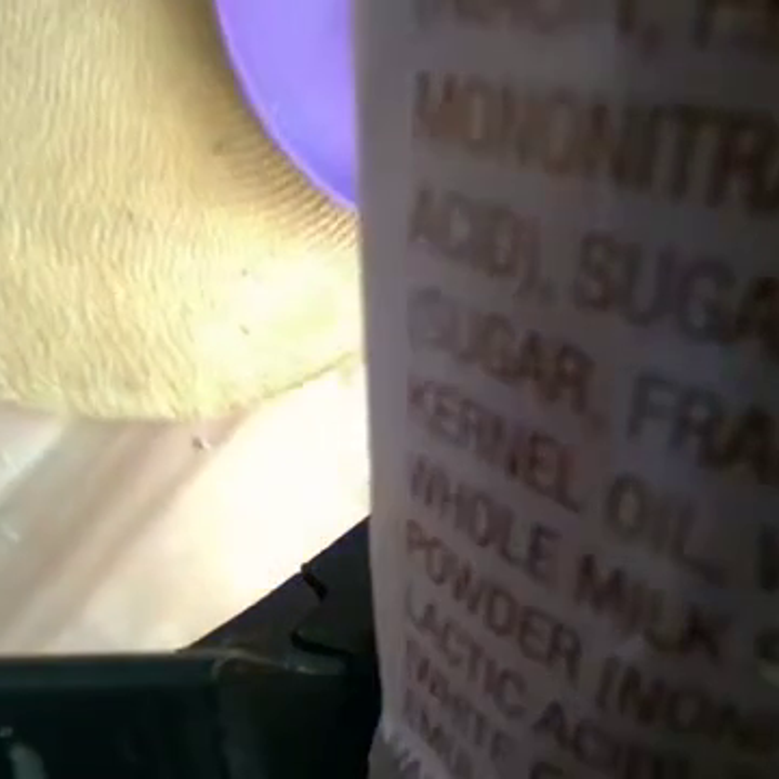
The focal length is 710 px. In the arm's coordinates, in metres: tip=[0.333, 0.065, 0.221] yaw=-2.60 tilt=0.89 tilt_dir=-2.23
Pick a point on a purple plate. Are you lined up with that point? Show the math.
Purple plate: at (286, 35)
Where the gripper would land, going straight down: (51, 410)
Error right in the image ≈ 0.098 m
Error up in the image ≈ 0.164 m
Image right, in the arm's axes = (cos(yaw), sin(yaw)) = (cos(-2.60), sin(-2.60)) = (-0.857, -0.516)
Image up, in the arm's axes = (-sin(yaw), cos(yaw)) = (0.516, -0.857)
Move = error right · image right + error up · image up = 0.098 · (-0.857, -0.516) + 0.164 · (0.516, -0.857) = (0.001, -0.191) m
Target = tip + move = (0.333, 0.065) + (0.001, -0.191) = (0.334, -0.126) m
Distance to move = √(0.001² + (-0.191)²) = 0.191 m
Lined up (within 0.02 m)? 0.191 ≥ 0.02, so no
